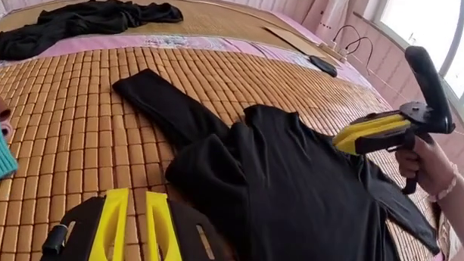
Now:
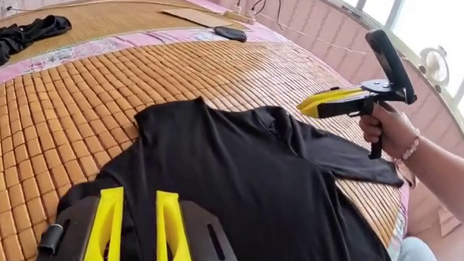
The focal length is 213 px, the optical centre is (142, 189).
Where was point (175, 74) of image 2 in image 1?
[274, 86]
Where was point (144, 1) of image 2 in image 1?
[248, 14]
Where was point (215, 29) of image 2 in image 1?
[310, 58]
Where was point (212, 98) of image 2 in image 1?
[302, 116]
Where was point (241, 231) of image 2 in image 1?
[311, 225]
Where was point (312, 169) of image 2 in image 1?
[372, 201]
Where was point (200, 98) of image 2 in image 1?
[294, 113]
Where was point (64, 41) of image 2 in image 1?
[177, 30]
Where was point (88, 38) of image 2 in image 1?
[199, 33]
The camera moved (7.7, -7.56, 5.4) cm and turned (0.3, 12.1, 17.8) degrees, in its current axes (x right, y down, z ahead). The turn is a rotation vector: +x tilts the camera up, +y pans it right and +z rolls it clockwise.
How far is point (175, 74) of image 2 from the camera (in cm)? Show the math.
Same point in image 1: (274, 86)
Lens distortion: too large to triangulate
Depth ≈ 49.6 cm
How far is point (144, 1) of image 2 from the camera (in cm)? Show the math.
Same point in image 1: (248, 14)
Lens distortion: too large to triangulate
Depth ≈ 100.0 cm
